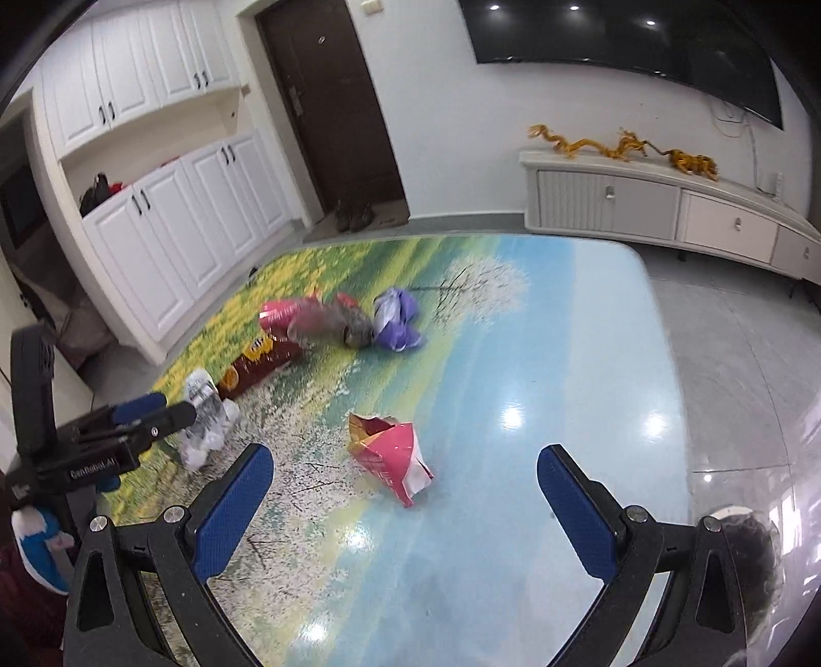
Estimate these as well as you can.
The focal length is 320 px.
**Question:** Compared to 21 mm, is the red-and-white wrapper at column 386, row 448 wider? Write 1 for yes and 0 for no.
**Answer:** 1

